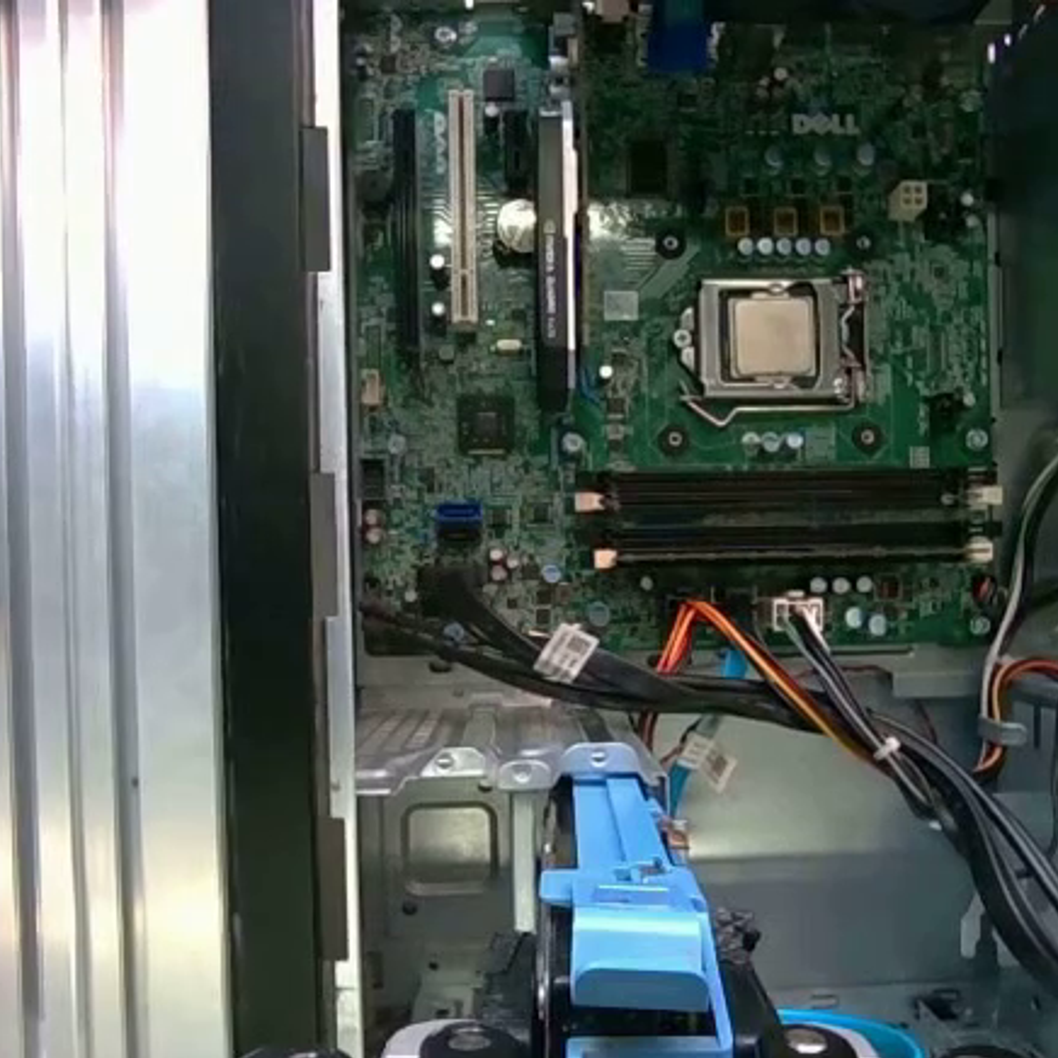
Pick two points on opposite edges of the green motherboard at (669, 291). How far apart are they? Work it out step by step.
Real size: about 20.0 cm
Edges: (666, 73), (675, 594)
Apparent size = sqrt((675 - 666)^2 + (594 - 73)^2) = 521 px
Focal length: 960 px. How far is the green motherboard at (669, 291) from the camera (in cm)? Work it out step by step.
Distance = focal length * real size / apparent size = 960 * 20.0 / 521 = 36.9 cm
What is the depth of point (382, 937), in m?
0.375
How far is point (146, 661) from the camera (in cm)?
37.4
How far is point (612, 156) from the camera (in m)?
0.365
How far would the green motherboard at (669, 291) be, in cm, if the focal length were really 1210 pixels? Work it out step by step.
Distance = focal length * real size / apparent size = 1210 * 20.0 / 521 = 46.4 cm
